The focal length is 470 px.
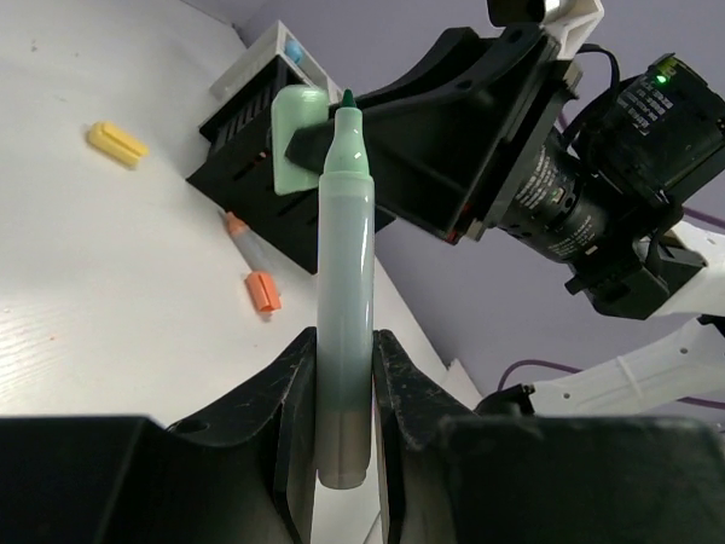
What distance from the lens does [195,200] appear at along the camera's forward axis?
47.1cm

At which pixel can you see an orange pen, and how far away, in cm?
[236,225], 48.9 cm

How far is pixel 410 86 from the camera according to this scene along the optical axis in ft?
0.760

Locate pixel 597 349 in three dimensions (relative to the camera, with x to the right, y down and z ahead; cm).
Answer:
(38.7, 12.9, 77.0)

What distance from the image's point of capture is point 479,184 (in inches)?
8.57

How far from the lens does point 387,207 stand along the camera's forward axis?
218 millimetres

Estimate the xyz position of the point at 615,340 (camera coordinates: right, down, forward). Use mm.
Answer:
(411, 111, 758)

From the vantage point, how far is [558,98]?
0.211m

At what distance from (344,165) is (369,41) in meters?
0.796

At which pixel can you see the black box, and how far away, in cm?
[248,169], 48.2 cm

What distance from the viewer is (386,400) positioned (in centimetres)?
8.7

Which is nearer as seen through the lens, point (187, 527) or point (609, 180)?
point (187, 527)

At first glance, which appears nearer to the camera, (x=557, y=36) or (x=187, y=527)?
(x=187, y=527)

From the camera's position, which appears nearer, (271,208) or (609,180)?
(609,180)

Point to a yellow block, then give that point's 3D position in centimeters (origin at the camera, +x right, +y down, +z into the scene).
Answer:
[116, 144], at (-20.7, -10.7, 39.9)

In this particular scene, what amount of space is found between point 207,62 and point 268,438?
2.356ft

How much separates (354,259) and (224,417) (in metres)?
0.055

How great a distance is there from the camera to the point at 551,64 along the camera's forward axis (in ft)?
0.682

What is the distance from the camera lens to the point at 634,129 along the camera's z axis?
0.793 feet

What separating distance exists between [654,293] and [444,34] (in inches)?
8.04

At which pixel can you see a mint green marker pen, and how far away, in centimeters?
(344, 291), 12.0 centimeters
